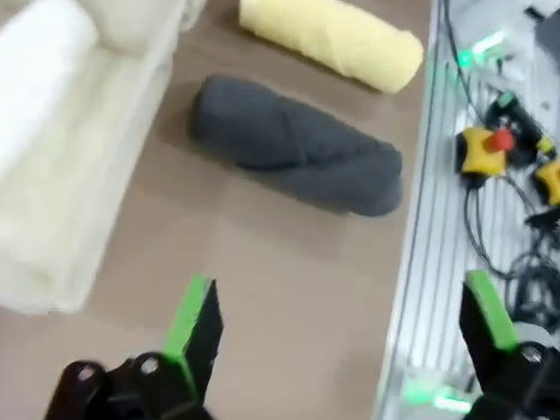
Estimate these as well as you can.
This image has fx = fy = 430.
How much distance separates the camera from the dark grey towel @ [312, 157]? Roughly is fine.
It's 41 cm away.
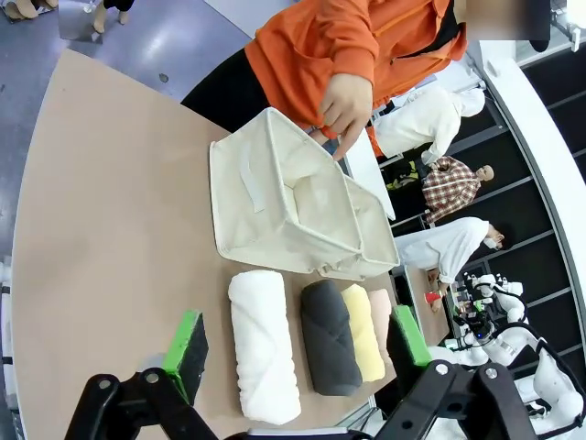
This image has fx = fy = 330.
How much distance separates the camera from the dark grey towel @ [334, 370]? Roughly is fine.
It's 54 cm away.
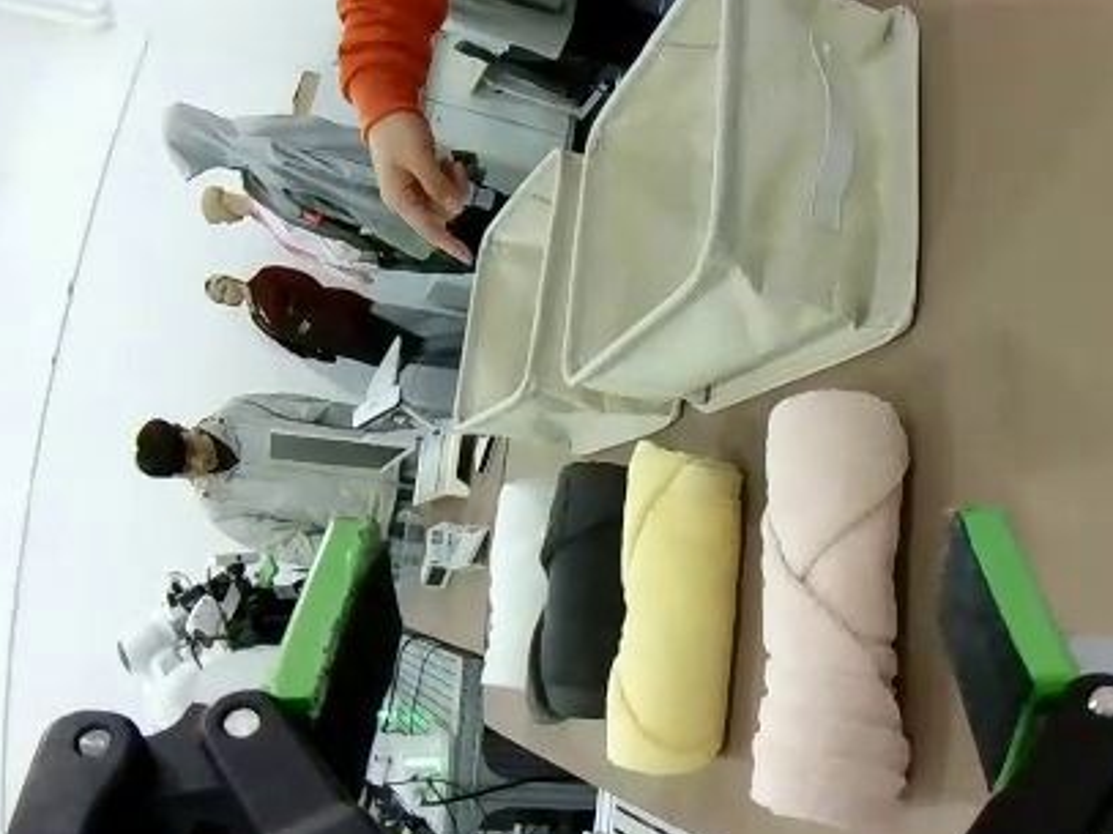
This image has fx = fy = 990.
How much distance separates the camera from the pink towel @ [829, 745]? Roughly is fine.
It's 43 cm away.
